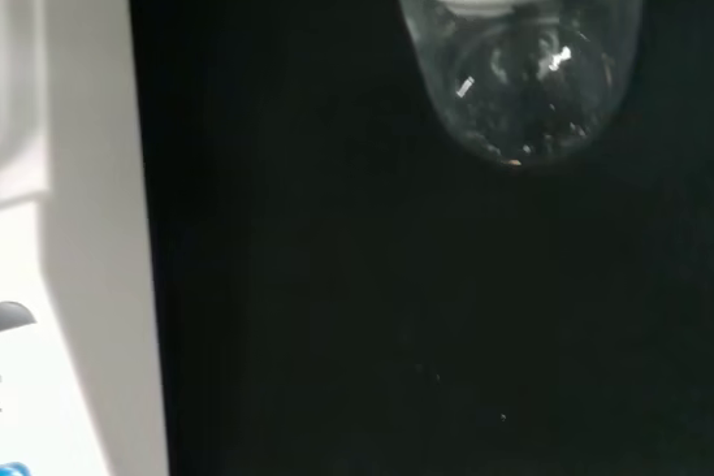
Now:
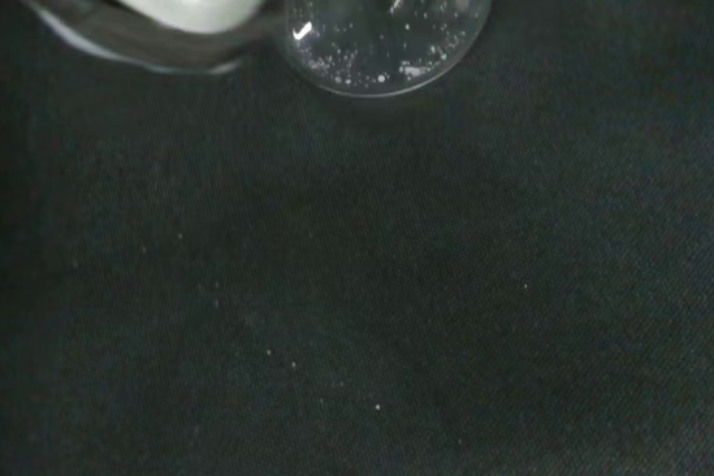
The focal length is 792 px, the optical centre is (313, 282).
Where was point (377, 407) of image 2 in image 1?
[504, 416]
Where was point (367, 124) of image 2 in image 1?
[511, 180]
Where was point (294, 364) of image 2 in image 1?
[439, 375]
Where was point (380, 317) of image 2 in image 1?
[511, 343]
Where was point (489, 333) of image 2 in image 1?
[602, 364]
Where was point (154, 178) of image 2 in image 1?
[335, 216]
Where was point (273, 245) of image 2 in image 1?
[427, 277]
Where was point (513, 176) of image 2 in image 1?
[634, 232]
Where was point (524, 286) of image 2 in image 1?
[635, 328]
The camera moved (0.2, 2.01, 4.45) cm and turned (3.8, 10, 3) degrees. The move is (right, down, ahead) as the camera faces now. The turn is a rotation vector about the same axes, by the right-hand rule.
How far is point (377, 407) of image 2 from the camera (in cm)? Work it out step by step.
Match in image 1: (504, 416)
Lens distortion: small
Without the rotation = (504, 416) rotated by (-3.8, -10, -3) degrees = (372, 460)
Disparity in y = 460 - 407 = 53 px
Pixels from centre = 460 - 282 = 178 px
Depth = (focal length * move down - pixels from centre * move ahead) / disparity = (792 * 2.01 - 178 * 4.45) / 53 = (1591.92 - 792.1) / 53 = 799.82 / 53 = 15.1 cm
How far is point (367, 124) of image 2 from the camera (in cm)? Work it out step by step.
Match in image 1: (511, 180)
Lens distortion: small
Without the rotation = (511, 180) rotated by (-3.8, -10, -3) degrees = (364, 229)
Disparity in y = 229 - 124 = 105 px
Pixels from centre = 229 - 282 = -53 px
Depth = (focal length * move down - pixels from centre * move ahead) / disparity = (792 * 2.01 - (-53) * 4.45) / 105 = (1591.92 - (-235.85)) / 105 = 1827.77 / 105 = 17.4 cm
